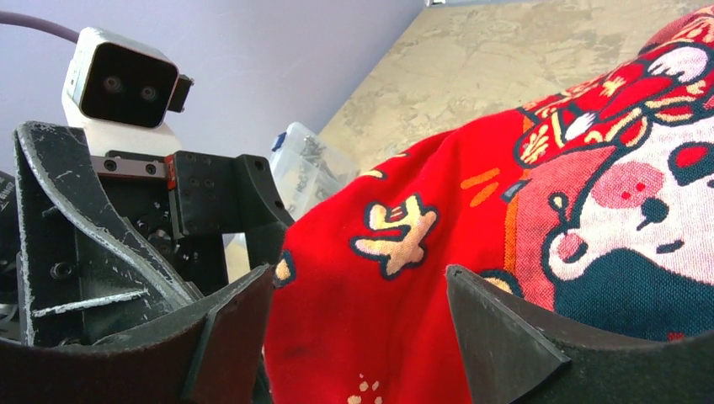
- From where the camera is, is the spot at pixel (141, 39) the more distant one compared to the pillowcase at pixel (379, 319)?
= Yes.
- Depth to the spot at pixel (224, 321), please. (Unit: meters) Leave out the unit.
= 0.097
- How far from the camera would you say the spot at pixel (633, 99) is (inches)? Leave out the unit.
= 7.8
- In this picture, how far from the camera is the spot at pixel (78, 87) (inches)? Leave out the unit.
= 7.3
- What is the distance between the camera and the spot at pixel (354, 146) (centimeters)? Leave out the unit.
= 65.8
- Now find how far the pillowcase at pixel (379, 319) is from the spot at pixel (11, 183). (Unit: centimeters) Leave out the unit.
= 21.7
